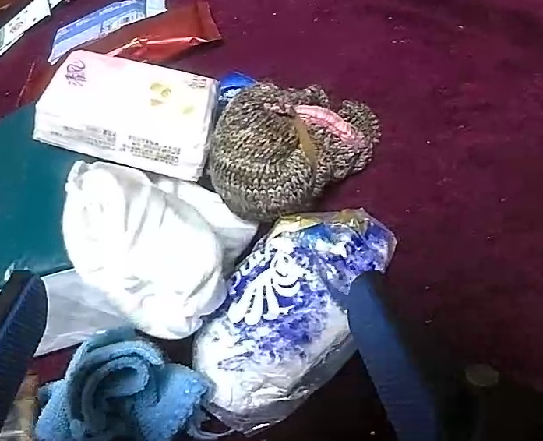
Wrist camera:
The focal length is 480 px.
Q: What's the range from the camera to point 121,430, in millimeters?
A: around 135 mm
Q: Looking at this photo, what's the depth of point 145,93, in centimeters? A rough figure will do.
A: around 20 cm
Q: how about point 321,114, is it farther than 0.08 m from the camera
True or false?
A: true
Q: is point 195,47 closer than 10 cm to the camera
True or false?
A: false
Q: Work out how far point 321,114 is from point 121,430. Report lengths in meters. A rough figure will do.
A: around 0.14 m
